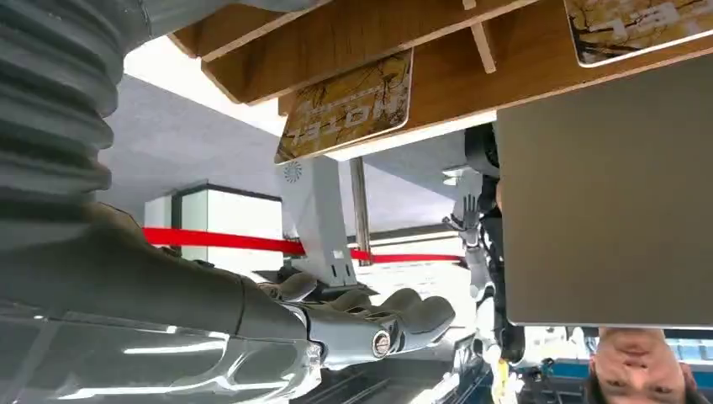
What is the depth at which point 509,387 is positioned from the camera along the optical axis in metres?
1.82

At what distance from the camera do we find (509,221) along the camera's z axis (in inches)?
10.29

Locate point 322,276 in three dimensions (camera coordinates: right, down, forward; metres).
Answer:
(-0.129, 0.269, 1.366)

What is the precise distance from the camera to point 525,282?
0.790ft

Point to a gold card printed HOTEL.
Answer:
[345, 105]

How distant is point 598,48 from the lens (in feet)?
0.31

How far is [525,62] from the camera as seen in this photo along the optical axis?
13.8 cm

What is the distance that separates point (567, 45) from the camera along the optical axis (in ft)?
0.43

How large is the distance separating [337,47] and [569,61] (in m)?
0.09

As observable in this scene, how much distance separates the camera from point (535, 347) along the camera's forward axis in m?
1.78

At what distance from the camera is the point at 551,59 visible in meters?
0.13

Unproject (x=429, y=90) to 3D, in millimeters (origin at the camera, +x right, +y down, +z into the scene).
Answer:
(32, -50, 158)

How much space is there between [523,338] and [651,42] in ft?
6.40

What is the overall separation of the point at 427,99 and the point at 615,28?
0.242 feet
